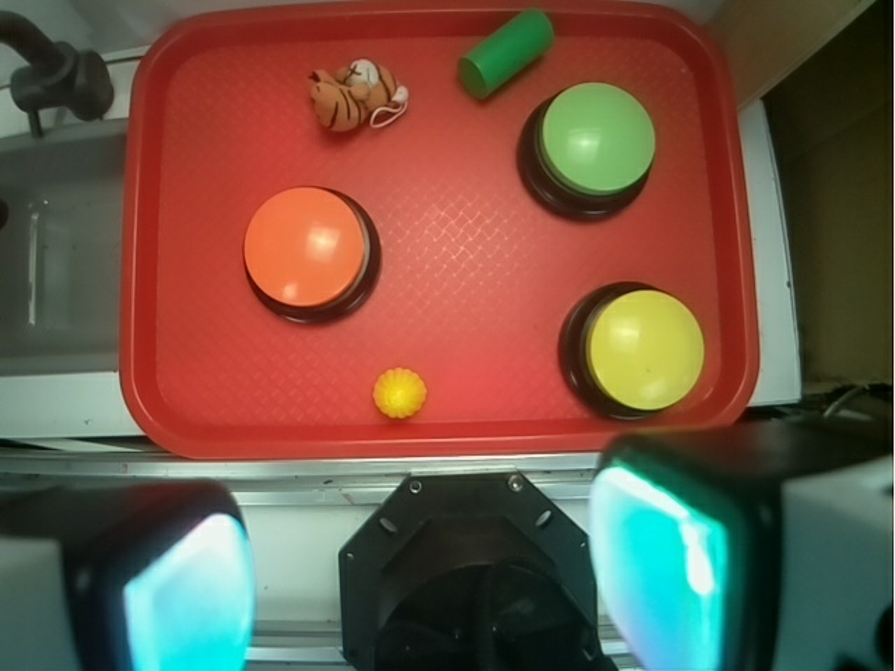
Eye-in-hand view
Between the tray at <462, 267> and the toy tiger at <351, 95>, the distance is 5.1 inches.
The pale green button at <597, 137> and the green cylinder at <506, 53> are 3.2 inches apart.
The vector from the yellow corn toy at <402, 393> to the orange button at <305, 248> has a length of 4.1 inches.
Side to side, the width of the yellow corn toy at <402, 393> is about 1.3 inches.
